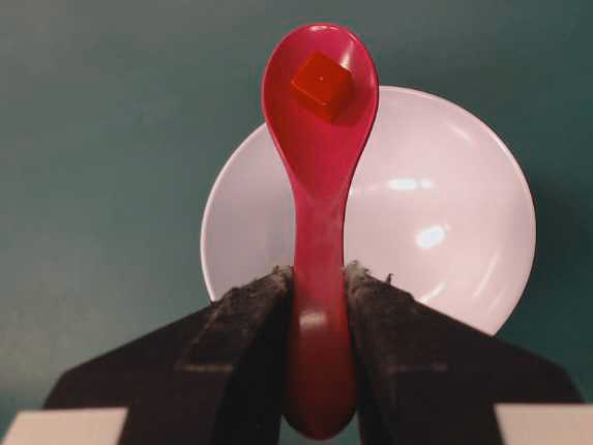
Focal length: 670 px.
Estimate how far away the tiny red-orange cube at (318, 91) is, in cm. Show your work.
Physical span ≈ 1.3 cm
Edge pixels: (308, 108), (337, 64)
Apparent span = sqrt((337 - 308)^2 + (108 - 64)^2) = 53 px
Depth = focal length * physical span / apparent span = 670 * 1.3 / 53 = 16.4 cm
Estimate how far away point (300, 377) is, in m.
0.146
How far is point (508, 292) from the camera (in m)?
0.298
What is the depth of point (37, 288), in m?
0.401
